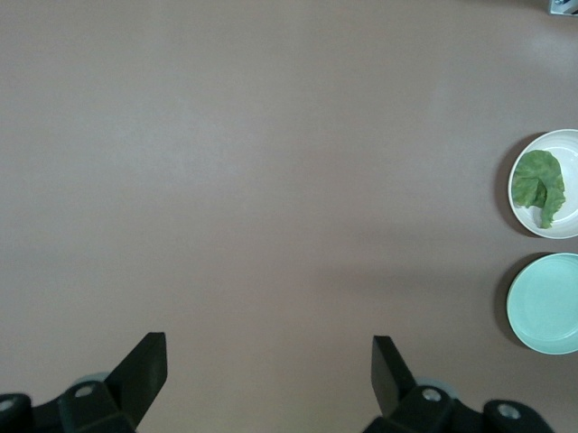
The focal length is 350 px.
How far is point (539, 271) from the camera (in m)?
0.66
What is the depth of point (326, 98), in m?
0.63
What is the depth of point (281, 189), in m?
0.65
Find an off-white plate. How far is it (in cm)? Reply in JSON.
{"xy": [553, 137], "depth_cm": 62.8}
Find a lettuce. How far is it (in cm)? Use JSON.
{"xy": [540, 186], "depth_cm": 62.9}
